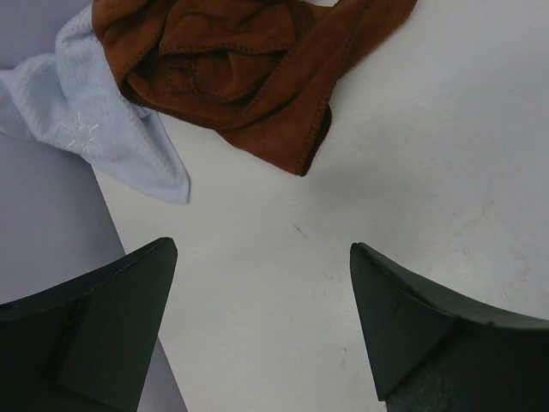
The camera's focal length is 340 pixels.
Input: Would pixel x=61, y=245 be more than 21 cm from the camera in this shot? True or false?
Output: True
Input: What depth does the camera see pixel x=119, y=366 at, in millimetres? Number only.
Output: 98
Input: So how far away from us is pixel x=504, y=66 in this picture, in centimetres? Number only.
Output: 23.0
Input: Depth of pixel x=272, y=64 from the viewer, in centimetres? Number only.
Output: 25.7
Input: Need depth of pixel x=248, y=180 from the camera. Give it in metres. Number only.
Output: 0.307
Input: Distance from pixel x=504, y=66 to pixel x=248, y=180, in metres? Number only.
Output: 0.211
